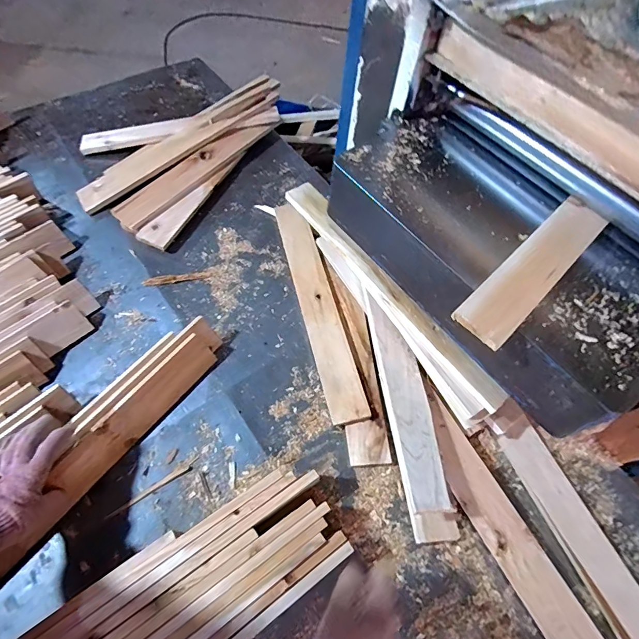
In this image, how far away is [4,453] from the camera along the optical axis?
530 mm

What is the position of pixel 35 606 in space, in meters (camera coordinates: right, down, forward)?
(-0.392, 0.396, 0.527)

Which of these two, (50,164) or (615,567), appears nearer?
(615,567)

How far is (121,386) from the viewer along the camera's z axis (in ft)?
2.037

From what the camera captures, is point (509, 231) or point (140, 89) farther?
point (140, 89)

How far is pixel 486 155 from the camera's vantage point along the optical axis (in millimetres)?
657

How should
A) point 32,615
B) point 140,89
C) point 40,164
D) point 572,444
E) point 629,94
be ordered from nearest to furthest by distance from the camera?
point 629,94
point 32,615
point 572,444
point 40,164
point 140,89

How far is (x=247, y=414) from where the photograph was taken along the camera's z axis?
670 millimetres

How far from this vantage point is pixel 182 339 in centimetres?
66.5

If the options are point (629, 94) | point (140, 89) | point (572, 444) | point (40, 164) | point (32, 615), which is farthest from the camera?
point (140, 89)

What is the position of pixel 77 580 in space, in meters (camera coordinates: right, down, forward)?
(-0.347, 0.373, 0.547)

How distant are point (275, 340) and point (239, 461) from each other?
22.8 cm

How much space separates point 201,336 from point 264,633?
1.473ft

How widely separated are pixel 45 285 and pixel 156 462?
400 millimetres

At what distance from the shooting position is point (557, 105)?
0.502 metres

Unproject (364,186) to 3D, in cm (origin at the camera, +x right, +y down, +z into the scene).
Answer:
(7.0, -20.9, 60.2)

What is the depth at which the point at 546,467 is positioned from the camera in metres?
0.643

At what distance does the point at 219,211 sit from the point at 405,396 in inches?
23.54

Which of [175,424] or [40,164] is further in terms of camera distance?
[40,164]

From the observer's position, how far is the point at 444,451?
0.628 metres

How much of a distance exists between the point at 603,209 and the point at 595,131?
4.78 inches

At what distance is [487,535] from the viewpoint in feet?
1.910

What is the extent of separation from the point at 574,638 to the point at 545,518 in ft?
0.481
